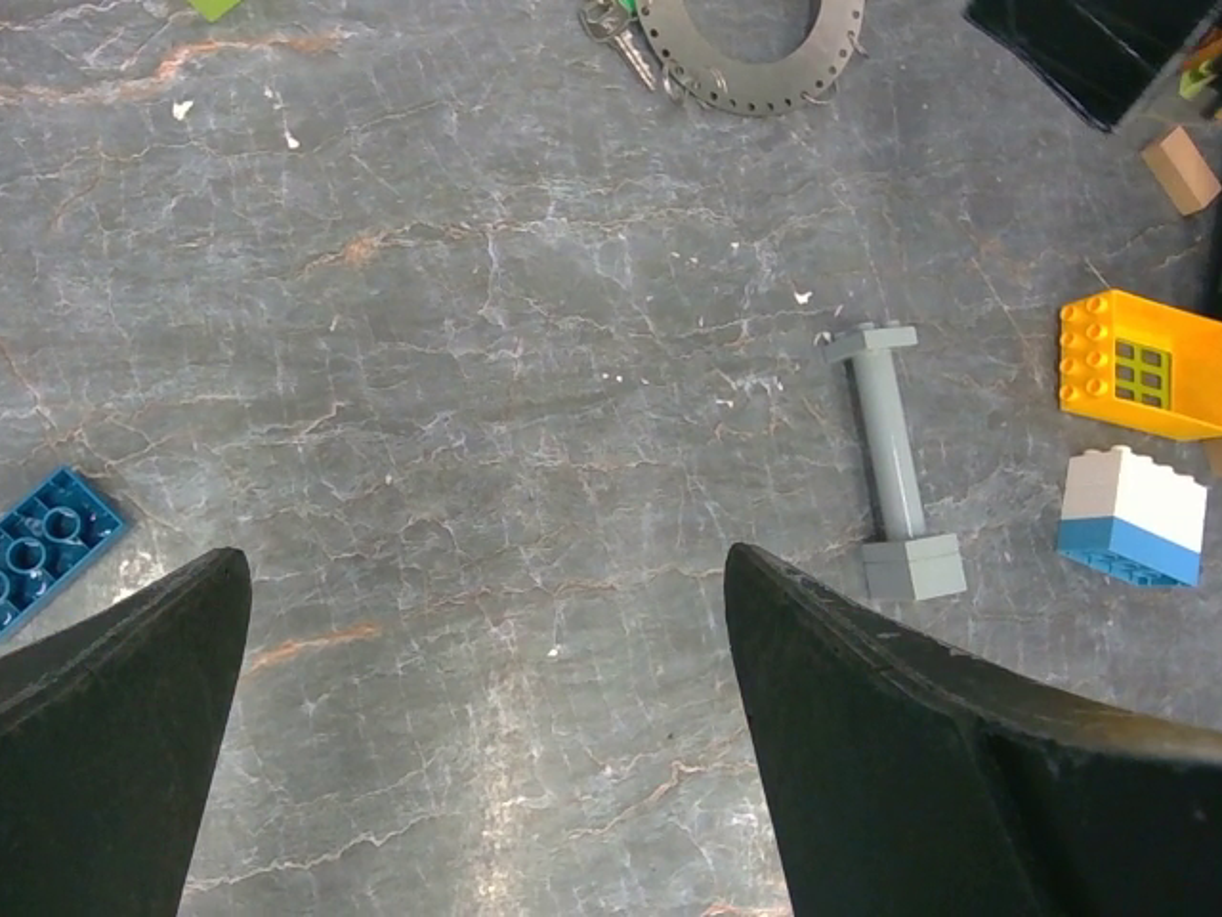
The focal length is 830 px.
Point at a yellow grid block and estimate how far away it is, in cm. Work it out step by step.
Location: (1146, 354)
Edge pixels: (1135, 429), (1166, 307)
Span in the image = √((1166 − 1135)² + (429 − 307)²) = 126 px
Actual span ≈ 7.2 cm
Distance from the camera = focal length × actual span ÷ span in the image = 830 × 7.2 ÷ 126 = 47.4 cm
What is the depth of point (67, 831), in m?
0.09
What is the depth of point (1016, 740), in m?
0.07
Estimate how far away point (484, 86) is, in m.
0.40
